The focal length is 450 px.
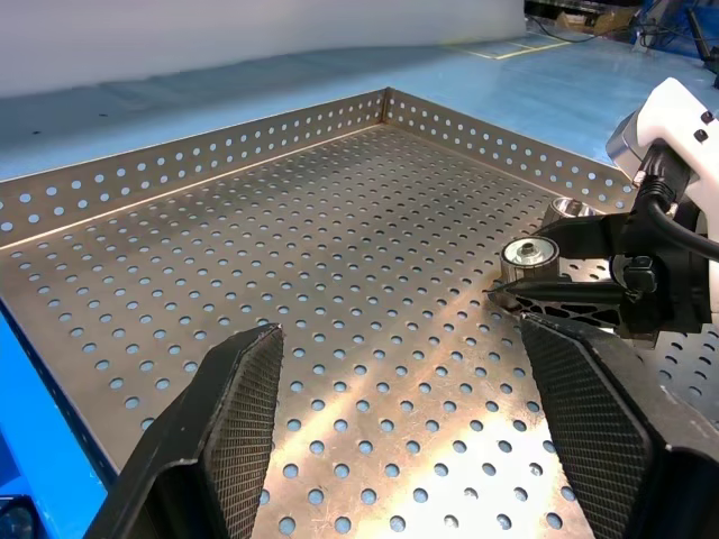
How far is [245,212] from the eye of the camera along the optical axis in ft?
1.115

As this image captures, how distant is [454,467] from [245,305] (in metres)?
0.148

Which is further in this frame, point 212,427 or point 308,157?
point 308,157

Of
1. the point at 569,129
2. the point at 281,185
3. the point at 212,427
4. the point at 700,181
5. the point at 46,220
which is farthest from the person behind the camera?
the point at 569,129

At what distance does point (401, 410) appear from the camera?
21.7 centimetres

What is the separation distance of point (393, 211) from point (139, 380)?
0.223 m

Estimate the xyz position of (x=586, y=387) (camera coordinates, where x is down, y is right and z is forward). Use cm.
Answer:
(2.0, 3.8, 7.5)

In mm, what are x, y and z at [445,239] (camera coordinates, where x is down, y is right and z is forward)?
(-24, 64, 337)

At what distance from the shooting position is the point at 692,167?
18.5 cm

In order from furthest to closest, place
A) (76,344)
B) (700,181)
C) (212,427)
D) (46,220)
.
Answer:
(46,220) > (76,344) > (700,181) > (212,427)

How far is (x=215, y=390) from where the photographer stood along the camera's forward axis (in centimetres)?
7.2

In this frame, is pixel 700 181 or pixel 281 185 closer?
pixel 700 181

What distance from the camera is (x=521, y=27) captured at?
938mm

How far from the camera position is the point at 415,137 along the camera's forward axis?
483mm

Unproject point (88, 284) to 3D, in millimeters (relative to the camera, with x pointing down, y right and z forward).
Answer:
(8, -165, 266)

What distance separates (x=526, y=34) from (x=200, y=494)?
1.088m

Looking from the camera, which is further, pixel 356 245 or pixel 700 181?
pixel 356 245

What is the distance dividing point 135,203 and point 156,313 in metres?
0.122

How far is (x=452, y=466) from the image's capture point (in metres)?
0.197

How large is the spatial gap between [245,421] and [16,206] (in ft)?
0.991

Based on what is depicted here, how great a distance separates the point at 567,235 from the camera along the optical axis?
0.905 feet

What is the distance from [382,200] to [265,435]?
302 millimetres

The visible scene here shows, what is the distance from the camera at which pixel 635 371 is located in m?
0.071
